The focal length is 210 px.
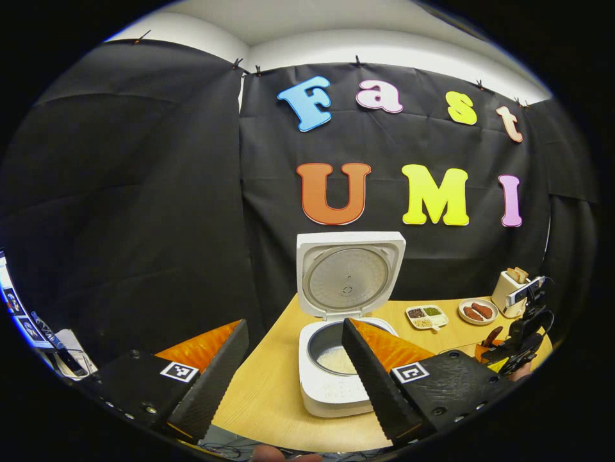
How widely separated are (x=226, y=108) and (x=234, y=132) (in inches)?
5.67

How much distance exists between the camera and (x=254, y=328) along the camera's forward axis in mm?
909

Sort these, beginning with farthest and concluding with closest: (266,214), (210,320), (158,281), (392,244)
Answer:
(266,214) > (210,320) > (158,281) > (392,244)

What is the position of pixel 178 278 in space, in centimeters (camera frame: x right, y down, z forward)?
(-44.1, 18.3, 58.3)

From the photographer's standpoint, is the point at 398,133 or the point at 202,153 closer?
the point at 202,153

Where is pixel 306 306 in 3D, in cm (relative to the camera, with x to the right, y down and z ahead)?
(-0.2, 19.7, 44.2)

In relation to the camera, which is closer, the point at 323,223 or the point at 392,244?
the point at 392,244

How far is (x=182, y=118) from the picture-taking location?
1.726ft

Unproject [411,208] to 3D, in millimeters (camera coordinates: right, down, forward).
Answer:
(435, -108, 772)

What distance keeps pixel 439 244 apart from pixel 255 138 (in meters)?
0.979

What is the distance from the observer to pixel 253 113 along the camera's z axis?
79.9cm

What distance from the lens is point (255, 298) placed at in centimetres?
93.1

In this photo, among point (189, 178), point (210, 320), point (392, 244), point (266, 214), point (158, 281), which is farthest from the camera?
point (266, 214)

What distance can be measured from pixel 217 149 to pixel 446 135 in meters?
0.997

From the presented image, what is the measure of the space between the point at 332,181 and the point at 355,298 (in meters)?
0.555

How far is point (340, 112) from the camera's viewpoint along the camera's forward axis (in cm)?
74.8

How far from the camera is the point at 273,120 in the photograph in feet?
2.632

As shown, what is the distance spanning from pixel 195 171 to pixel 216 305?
0.597 meters

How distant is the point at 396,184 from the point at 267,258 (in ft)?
2.229

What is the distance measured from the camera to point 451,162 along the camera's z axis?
2.267 ft

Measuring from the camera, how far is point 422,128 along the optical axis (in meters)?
0.690

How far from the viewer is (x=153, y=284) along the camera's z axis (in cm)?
49.7

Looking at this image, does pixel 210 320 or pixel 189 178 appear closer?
pixel 189 178
